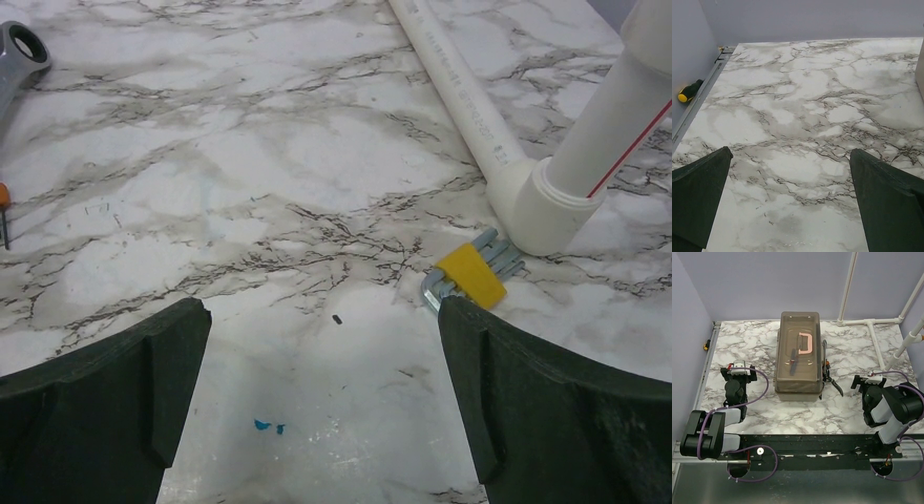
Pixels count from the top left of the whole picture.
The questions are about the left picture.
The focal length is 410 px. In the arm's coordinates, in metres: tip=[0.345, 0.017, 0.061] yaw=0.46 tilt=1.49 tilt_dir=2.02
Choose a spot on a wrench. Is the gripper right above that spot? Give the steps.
Wrench: pixel (20, 54)
Where the gripper would land: (324, 359)
Gap right in the image ≈ -0.210 m
Gap up in the image ≈ 0.205 m
Image right, in the arm's axes = (cos(yaw), sin(yaw)) = (cos(0.46), sin(0.46)) = (0.896, 0.444)
Image up, in the arm's axes = (-sin(yaw), cos(yaw)) = (-0.444, 0.896)
Move = gap right × image right + gap up × image up = -0.210 × (0.896, 0.444) + 0.205 × (-0.444, 0.896) = (-0.279, 0.090) m
New position = tip + move = (0.345, 0.017) + (-0.279, 0.090) = (0.066, 0.107) m
Length of the move = √((-0.279)² + 0.090²) = 0.293 m
Lined up (within 0.02 m)? 0.293 ≥ 0.02, so no
